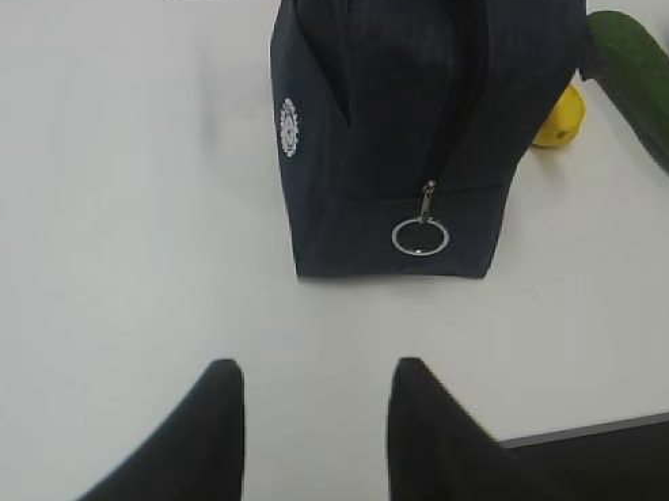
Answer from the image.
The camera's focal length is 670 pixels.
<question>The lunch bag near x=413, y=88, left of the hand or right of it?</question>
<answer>right</answer>
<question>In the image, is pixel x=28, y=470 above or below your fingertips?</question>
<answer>below</answer>
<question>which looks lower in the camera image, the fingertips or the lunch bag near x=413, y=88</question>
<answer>the fingertips</answer>
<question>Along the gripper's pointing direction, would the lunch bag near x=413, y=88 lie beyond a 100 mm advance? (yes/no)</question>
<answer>yes</answer>
